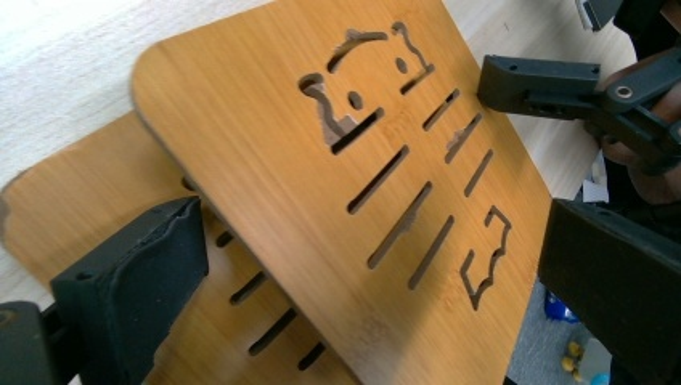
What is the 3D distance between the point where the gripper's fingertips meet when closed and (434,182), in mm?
27

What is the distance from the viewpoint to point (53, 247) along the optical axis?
8.3 centimetres

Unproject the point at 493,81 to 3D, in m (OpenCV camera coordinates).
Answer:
(0.061, -0.044, 0.138)

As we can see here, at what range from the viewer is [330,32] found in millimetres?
107

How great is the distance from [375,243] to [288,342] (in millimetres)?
41

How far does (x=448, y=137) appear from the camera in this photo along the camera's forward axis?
133 mm

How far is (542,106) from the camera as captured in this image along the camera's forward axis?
0.136m

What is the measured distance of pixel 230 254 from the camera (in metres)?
0.102

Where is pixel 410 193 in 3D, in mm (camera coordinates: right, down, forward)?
(23, 0, 114)

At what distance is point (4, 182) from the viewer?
86 millimetres

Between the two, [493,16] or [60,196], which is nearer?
[60,196]

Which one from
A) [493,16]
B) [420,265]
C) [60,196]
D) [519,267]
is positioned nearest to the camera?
[60,196]

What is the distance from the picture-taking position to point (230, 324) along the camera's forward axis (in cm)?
9.9

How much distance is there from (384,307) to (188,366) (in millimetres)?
55

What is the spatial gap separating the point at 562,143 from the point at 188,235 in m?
0.201

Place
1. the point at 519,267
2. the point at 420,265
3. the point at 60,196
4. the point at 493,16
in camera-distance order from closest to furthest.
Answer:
the point at 60,196 → the point at 420,265 → the point at 519,267 → the point at 493,16

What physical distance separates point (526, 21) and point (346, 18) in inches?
5.20

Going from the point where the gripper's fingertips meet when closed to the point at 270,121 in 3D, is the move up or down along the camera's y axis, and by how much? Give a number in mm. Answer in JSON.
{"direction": "up", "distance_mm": 26}

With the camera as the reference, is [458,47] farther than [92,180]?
Yes

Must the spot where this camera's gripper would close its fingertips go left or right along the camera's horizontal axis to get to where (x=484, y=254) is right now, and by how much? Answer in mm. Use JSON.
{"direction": "right", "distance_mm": 44}

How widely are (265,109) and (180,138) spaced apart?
0.023m

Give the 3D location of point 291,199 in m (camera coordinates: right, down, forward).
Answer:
(-0.012, 0.002, 0.087)

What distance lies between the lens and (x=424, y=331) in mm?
104

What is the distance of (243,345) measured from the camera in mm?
100

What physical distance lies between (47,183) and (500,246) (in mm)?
147

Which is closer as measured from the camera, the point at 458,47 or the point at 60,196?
the point at 60,196

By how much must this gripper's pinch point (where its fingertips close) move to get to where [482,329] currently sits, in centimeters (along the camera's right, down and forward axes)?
(4.0, 4.0, 0.7)
